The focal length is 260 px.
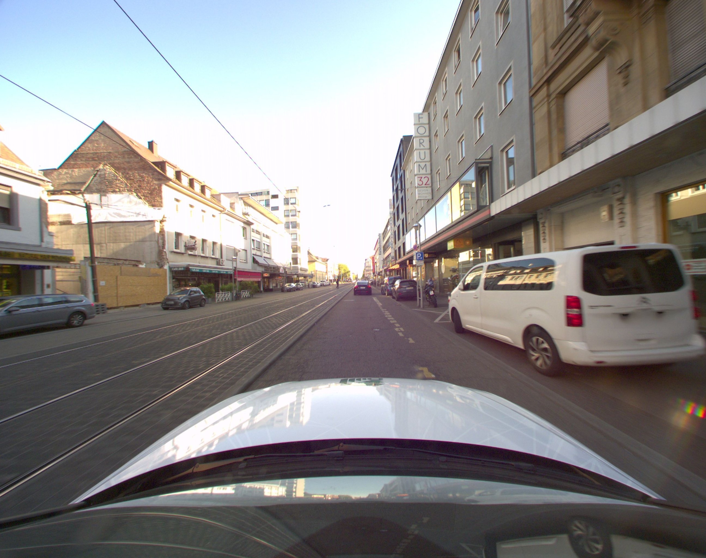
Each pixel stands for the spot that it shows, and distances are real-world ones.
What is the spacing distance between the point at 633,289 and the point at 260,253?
4566cm

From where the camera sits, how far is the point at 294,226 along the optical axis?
76176 mm

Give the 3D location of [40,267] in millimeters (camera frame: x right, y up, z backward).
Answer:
(-15324, 451, -12768)

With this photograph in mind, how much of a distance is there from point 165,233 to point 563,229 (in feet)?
88.7

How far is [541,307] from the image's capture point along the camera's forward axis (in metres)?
4.01

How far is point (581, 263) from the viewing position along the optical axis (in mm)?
3584

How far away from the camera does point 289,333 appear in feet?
24.7

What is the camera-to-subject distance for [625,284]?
361 cm

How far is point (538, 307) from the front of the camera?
4079mm

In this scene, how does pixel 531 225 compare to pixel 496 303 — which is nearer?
pixel 496 303

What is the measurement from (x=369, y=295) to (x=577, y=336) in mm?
23975

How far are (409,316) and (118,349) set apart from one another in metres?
9.18

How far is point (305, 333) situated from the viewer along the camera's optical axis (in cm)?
768

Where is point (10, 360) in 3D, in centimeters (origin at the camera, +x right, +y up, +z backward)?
(-749, -176, -569)

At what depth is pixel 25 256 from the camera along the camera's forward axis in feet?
38.2

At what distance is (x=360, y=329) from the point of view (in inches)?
327

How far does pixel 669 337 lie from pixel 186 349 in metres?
8.57

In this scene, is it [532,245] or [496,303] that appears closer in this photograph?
[496,303]

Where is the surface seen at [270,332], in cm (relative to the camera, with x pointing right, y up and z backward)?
(-260, -161, -787)

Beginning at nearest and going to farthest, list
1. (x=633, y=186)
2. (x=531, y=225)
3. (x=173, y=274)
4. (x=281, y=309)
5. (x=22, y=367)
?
1. (x=22, y=367)
2. (x=633, y=186)
3. (x=531, y=225)
4. (x=281, y=309)
5. (x=173, y=274)

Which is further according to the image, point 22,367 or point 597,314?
point 22,367

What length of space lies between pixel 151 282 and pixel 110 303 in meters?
3.66

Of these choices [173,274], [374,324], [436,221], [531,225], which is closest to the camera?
[374,324]
